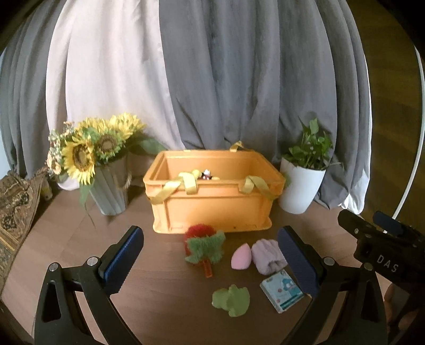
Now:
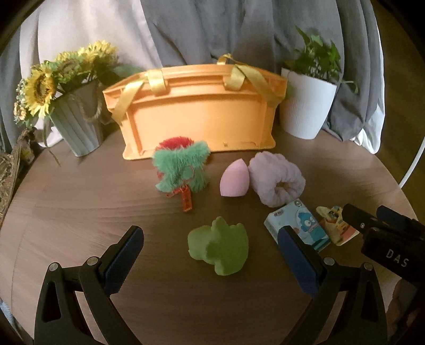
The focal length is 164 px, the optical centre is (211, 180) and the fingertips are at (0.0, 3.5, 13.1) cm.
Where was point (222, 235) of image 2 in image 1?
[234, 294]
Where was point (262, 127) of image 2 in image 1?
[262, 214]
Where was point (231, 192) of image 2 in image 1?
[239, 266]
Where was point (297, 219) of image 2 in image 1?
[281, 283]
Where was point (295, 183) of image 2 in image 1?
[281, 261]
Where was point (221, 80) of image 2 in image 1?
[237, 185]
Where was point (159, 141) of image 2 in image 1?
[187, 226]
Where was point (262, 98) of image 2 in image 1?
[265, 196]
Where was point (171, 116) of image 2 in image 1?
[197, 207]
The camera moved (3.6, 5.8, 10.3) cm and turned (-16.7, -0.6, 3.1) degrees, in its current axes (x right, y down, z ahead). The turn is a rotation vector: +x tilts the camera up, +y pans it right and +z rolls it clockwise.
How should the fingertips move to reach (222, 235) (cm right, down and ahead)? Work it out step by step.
Same point in image 1: (234, 294)
Lens distortion: too large to triangulate
Estimated depth ≈ 14.2 cm
Right of the camera ≈ 1.0 cm
Down from the camera ≈ 5.0 cm
From the fingertips = (right, down, depth) - fingertips = (1.0, 5.0, 14.2) - (0.0, 3.5, 13.1) = (1.0, 1.5, 1.1) cm
Is that point where the fingertips would close? maybe
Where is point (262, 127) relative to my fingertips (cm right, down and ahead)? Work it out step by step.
Same point in image 1: (262, 214)
Lens distortion: too large to triangulate
Estimated depth ≈ 26.0 cm
Right of the camera ≈ 8.6 cm
Down from the camera ≈ -9.0 cm
From the fingertips = (right, down, depth) - fingertips = (8.6, -9.0, 26.0) - (0.0, 3.5, 13.1) = (8.6, -12.5, 12.9) cm
Is that point where the fingertips would close? no
